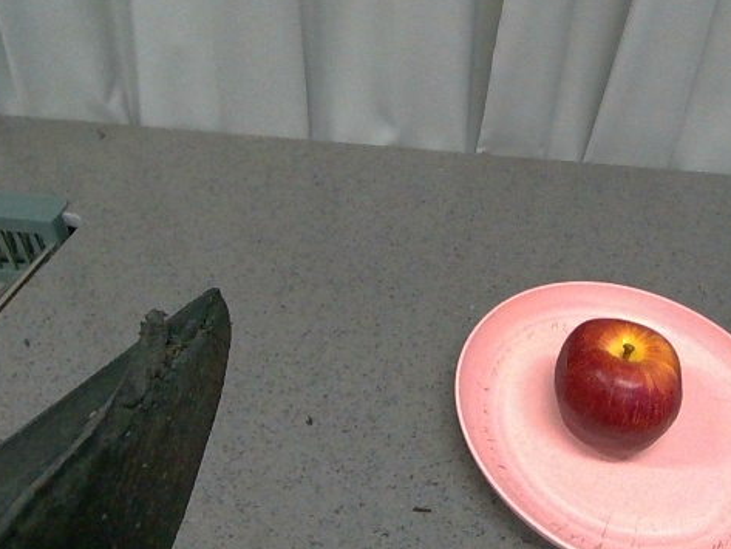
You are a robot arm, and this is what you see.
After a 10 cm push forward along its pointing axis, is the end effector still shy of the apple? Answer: yes
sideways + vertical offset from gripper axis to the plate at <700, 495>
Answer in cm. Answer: right 16 cm / down 28 cm
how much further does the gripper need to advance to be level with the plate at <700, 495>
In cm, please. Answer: 15 cm
